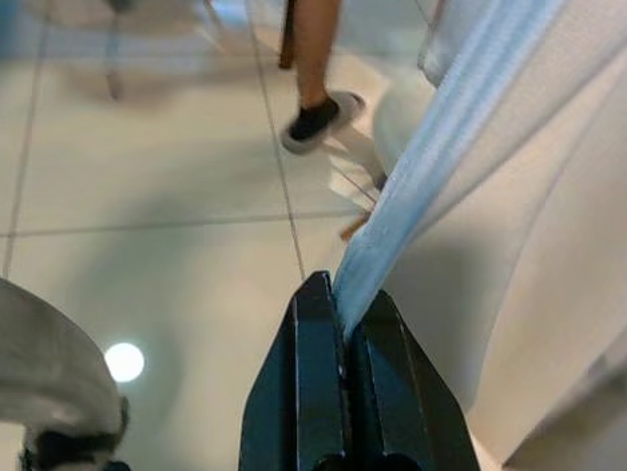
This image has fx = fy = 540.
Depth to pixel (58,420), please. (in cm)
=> The range from the camera to pixel (58,420) is 43 cm.
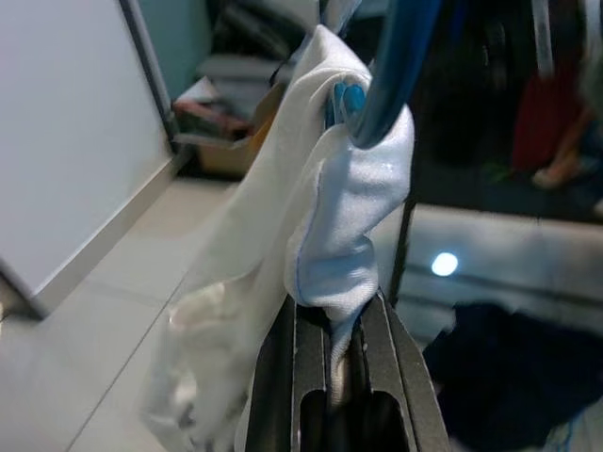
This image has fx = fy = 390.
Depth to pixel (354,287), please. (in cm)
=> The range from the camera to pixel (354,287) is 8 cm.
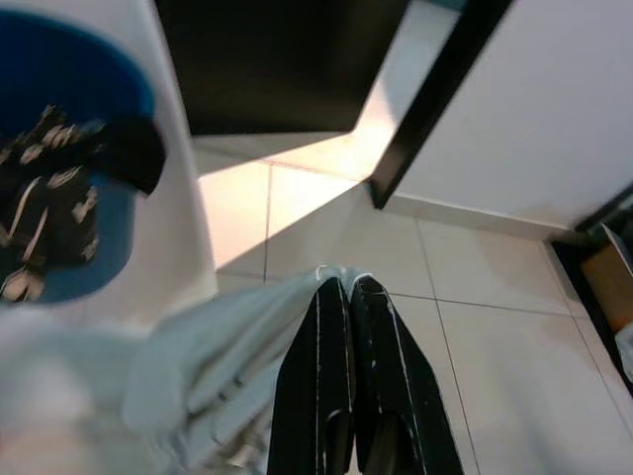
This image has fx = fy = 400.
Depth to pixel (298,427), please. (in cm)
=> The range from the camera to pixel (298,427) is 6 cm.
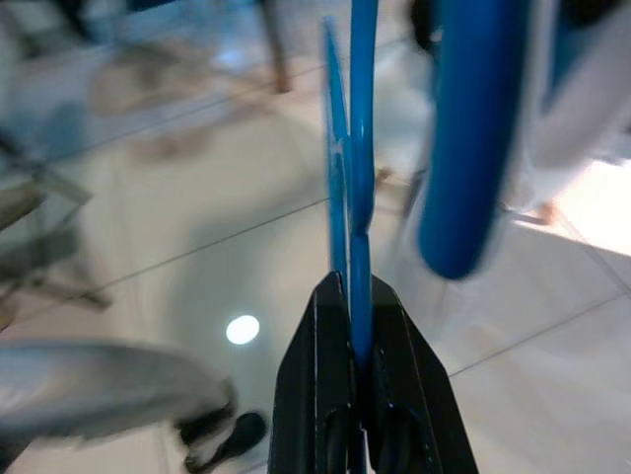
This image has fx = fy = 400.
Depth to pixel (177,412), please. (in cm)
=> The range from the camera to pixel (177,412) is 45 cm.
